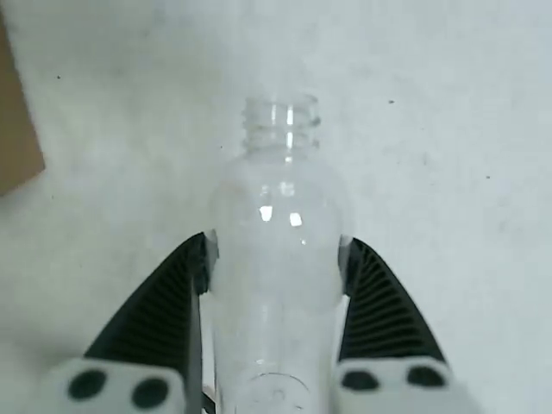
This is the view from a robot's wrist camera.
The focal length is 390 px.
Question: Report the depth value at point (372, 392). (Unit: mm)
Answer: about 72 mm

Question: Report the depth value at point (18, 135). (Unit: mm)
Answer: about 182 mm

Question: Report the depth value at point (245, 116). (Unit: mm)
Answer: about 188 mm

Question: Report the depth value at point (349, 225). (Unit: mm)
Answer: about 210 mm

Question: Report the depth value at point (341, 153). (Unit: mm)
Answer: about 194 mm

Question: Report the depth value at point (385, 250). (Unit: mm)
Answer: about 215 mm

